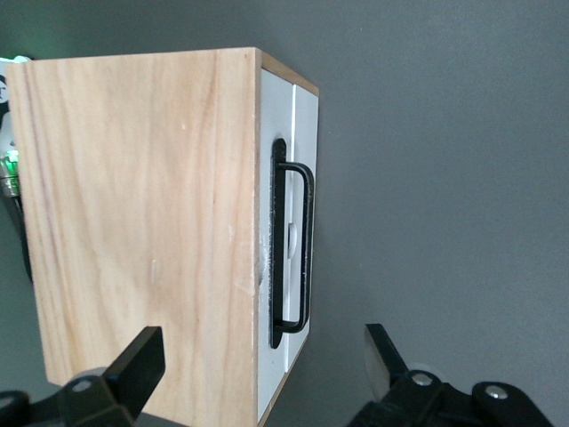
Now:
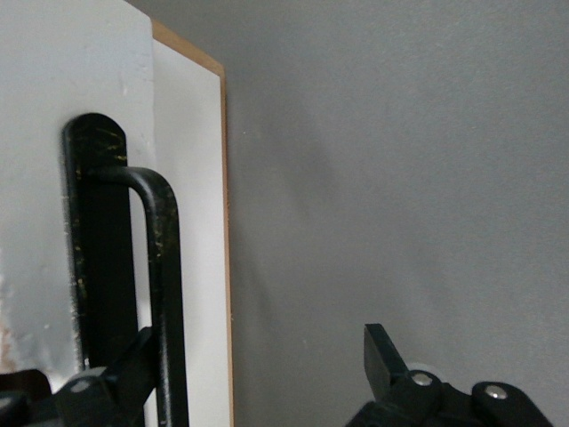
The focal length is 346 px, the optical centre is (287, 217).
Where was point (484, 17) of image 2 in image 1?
[488, 73]
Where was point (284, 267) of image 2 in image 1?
[350, 220]
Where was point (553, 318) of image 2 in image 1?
[513, 254]
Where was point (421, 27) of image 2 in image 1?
[449, 75]
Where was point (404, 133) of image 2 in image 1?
[433, 140]
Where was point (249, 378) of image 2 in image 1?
[321, 291]
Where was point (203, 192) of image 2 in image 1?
hidden
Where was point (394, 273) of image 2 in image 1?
[421, 225]
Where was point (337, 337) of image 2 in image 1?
[382, 264]
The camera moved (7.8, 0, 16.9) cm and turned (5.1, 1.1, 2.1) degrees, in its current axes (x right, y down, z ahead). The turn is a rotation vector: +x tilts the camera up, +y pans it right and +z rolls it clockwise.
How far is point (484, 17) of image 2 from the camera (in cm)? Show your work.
Same point in image 1: (488, 73)
Lens distortion: small
Corrected for the turn = (488, 73) rotated by (-5.1, -1.1, -2.1) degrees = (468, 102)
Parallax in y = 102 - 17 = 85 px
Pixels from centre = 102 - 217 = -115 px
Depth = (focal length * move down - pixels from centre * move ahead) / parallax = (346 * 0 - (-115) * 16.9) / 85 = (0 - (-1943.5)) / 85 = 1943.5 / 85 = 22.9 cm
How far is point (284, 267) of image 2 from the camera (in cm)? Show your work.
Same point in image 1: (350, 220)
Lens distortion: small
Corrected for the turn = (350, 220) rotated by (-5.1, -1.1, -2.1) degrees = (344, 249)
Parallax in x = 344 - 284 = 60 px
Pixels from centre = 344 - 287 = 57 px
Depth = (focal length * move right - pixels from centre * move ahead) / parallax = (346 * 7.8 - 57 * 16.9) / 60 = (2698.8 - 963.3) / 60 = 1735.5 / 60 = 28.9 cm
